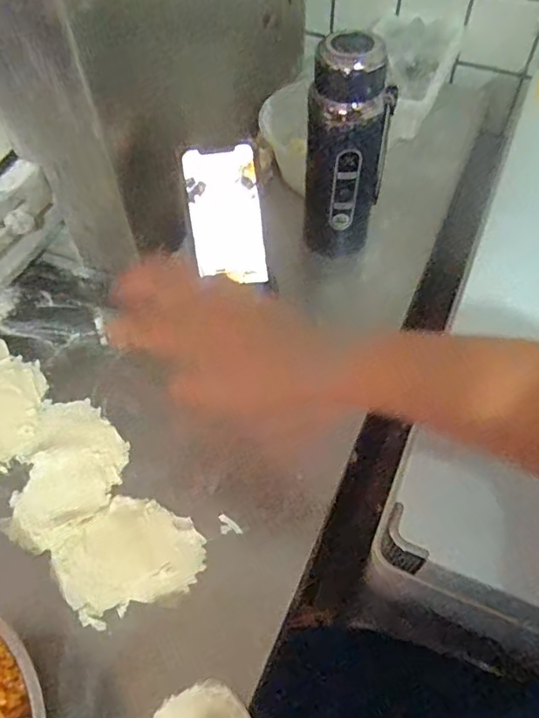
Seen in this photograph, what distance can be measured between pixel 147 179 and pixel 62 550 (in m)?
0.353

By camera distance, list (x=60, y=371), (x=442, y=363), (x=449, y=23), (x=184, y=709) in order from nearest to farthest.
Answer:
(x=184, y=709) < (x=442, y=363) < (x=60, y=371) < (x=449, y=23)

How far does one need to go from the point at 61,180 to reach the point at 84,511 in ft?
0.999

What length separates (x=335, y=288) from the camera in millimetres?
620

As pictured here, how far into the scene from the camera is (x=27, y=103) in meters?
0.465

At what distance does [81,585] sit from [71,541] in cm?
3.6

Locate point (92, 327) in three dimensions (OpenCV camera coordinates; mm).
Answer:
(-188, -34, 594)

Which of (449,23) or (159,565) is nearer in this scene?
(159,565)

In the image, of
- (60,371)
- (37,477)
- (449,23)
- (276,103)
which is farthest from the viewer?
(449,23)

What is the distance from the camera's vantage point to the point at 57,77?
0.432 meters

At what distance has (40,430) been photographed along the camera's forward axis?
53.0cm

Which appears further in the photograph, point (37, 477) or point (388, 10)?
point (388, 10)

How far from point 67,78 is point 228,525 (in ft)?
1.239

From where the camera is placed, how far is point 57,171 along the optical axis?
522 millimetres

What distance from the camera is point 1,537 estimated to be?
47.3cm

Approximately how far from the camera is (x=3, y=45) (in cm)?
42.6

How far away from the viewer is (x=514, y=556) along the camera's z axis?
0.409 metres

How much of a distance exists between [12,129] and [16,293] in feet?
0.631

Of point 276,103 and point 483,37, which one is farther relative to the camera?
point 483,37

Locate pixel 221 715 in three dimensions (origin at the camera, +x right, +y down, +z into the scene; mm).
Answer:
(-28, 212, 333)

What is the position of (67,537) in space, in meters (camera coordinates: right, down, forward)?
(-0.168, 0.148, 0.467)

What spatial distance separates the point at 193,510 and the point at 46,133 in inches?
13.73

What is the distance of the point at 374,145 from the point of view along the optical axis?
0.536 metres
